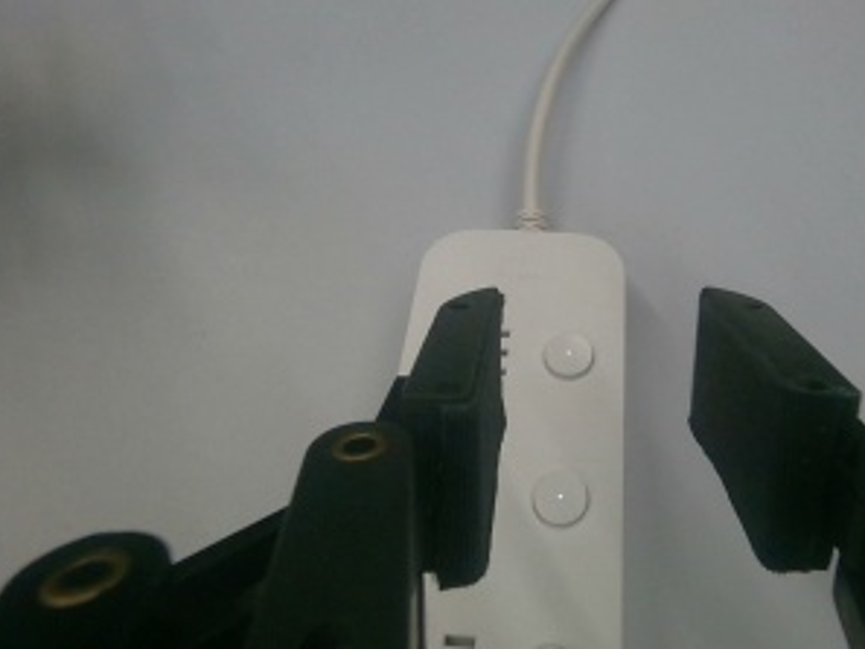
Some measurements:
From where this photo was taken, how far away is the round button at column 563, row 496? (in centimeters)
Depth: 16.7 cm.
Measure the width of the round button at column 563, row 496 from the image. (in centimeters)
1.4 cm or so.
